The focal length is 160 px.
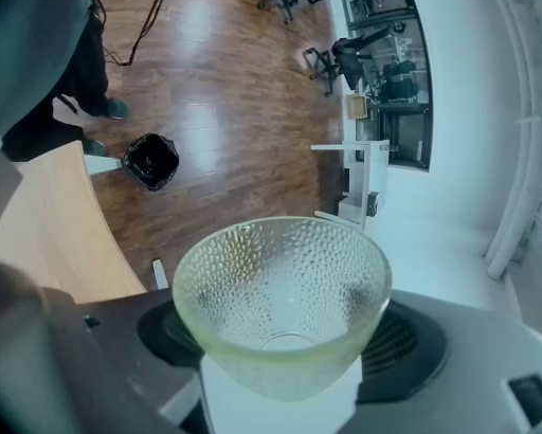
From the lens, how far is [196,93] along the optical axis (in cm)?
92.6

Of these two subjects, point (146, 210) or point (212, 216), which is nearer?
point (146, 210)

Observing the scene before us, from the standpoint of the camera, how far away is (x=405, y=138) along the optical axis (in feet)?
6.258

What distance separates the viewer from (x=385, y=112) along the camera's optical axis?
2057mm

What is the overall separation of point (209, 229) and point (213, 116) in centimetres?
88.9

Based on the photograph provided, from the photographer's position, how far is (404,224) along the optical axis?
1954 millimetres

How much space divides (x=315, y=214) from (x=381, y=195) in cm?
100.5

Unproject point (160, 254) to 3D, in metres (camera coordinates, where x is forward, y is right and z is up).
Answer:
(1.085, -0.829, -0.291)

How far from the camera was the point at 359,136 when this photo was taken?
2.516 metres

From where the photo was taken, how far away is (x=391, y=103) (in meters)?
1.797

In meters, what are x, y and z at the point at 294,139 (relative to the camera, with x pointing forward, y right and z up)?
(1.656, 0.259, 0.871)

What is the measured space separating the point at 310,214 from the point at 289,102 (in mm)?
1451

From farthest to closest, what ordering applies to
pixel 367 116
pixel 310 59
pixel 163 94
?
pixel 367 116, pixel 310 59, pixel 163 94

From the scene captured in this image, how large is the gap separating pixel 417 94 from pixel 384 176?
69.84 inches

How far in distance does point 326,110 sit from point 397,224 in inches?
78.32

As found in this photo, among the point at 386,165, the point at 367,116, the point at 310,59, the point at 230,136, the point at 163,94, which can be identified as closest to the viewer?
the point at 163,94

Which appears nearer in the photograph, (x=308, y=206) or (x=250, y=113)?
(x=250, y=113)

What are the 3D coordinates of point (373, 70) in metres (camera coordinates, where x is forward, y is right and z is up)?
(2.039, 1.977, 2.873)

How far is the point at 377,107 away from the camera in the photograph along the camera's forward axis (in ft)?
6.606

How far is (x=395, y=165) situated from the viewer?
6.568 feet

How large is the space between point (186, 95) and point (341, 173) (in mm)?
2473

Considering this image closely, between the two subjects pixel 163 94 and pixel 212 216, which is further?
pixel 212 216

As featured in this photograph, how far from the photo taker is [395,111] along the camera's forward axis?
1.882 metres
